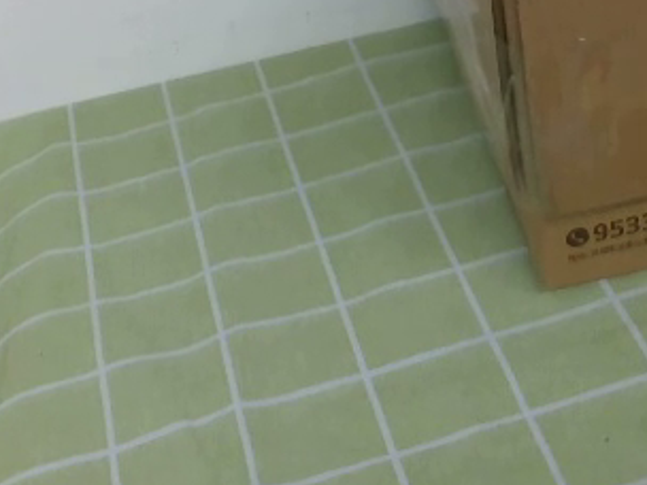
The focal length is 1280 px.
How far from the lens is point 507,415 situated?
1.545 ft

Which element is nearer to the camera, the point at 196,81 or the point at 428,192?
the point at 428,192

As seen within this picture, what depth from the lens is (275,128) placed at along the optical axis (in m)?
0.652

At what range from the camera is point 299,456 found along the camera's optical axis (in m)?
0.475

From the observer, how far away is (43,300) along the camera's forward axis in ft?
1.887

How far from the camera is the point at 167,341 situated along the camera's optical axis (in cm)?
53.8

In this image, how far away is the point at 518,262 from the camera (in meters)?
0.536

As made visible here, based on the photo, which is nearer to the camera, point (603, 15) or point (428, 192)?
point (603, 15)

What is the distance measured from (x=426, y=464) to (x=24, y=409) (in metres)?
0.169

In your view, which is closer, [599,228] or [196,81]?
[599,228]

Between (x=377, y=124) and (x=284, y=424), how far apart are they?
20.0 centimetres

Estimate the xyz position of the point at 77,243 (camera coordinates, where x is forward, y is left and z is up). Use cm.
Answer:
(60.4, 11.5, 0.0)

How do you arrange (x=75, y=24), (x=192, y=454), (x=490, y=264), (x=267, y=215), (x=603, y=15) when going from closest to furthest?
(x=603, y=15)
(x=192, y=454)
(x=490, y=264)
(x=267, y=215)
(x=75, y=24)

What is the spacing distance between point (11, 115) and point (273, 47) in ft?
0.484

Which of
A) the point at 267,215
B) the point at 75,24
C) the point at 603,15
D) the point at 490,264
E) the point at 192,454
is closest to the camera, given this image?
the point at 603,15

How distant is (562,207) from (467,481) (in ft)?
0.357

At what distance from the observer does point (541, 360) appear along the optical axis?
49.0cm

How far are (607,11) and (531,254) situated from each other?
145mm

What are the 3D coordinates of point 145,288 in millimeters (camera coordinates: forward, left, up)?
(569, 78, -20)

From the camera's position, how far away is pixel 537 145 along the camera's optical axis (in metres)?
0.459

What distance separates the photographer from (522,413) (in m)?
0.470

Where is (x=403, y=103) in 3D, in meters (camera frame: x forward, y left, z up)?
(0.648, -0.041, 0.071)

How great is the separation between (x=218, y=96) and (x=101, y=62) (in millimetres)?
66
